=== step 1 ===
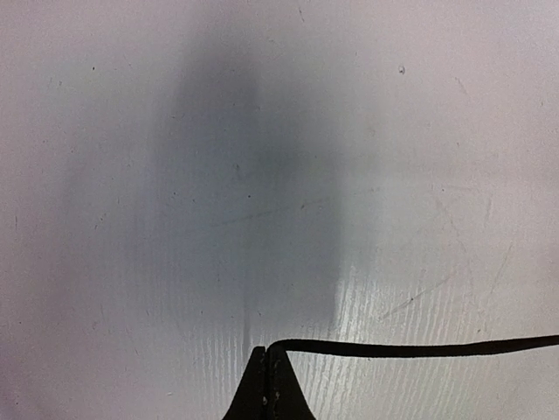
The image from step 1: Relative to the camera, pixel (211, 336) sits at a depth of 13.9 cm.
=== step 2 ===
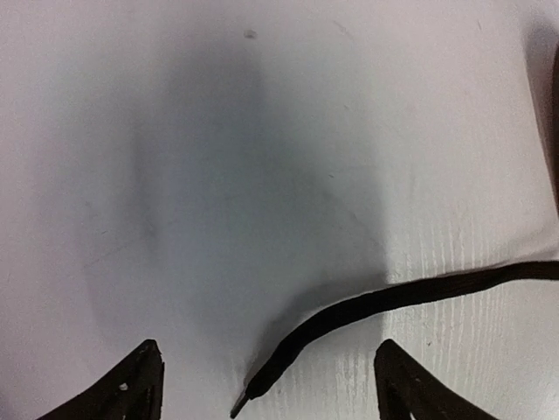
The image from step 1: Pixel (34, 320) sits 14.4 cm from the camera.
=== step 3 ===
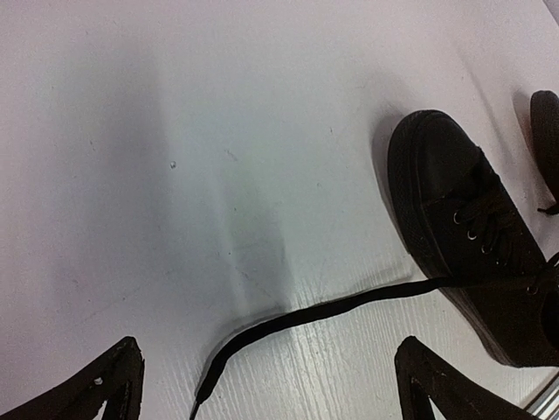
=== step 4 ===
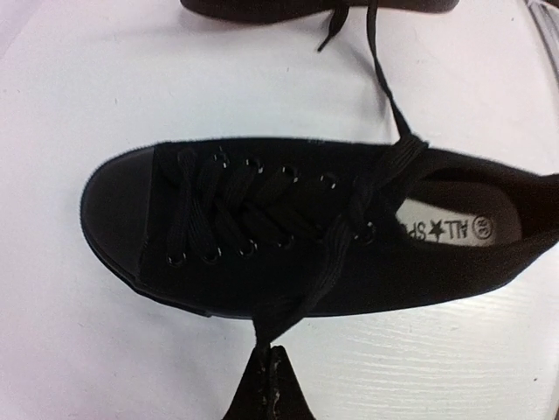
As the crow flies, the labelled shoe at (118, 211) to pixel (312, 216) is 9.5 cm.
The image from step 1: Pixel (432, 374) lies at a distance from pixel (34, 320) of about 25.1 cm.
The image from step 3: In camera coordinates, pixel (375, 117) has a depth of 21.1 cm.
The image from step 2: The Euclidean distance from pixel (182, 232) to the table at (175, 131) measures 4.0 cm.
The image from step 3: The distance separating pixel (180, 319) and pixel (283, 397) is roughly 8.5 cm.
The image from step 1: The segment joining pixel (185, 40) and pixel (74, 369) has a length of 21.1 cm.
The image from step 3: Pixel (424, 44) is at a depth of 23.8 cm.
